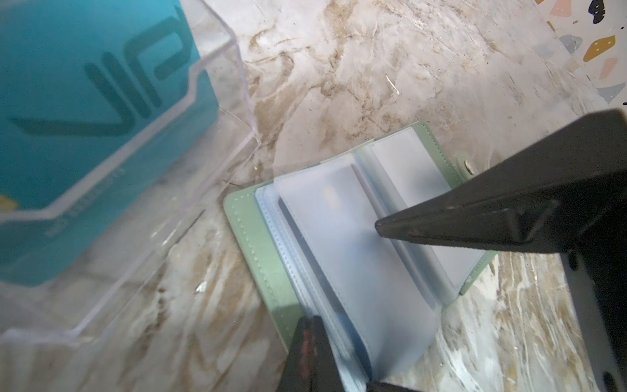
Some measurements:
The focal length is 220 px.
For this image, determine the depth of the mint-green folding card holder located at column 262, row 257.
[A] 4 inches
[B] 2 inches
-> A
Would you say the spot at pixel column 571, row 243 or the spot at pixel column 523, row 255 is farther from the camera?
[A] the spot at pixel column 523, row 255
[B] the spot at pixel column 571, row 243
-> A
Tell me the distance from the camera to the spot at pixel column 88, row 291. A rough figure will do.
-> 3 inches
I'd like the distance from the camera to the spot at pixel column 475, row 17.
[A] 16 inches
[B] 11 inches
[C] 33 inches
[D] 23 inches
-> B
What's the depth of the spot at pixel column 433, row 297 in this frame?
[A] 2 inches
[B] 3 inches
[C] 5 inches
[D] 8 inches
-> C
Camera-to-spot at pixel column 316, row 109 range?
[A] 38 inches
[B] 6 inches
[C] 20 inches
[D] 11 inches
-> B
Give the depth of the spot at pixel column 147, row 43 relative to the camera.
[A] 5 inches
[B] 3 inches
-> B
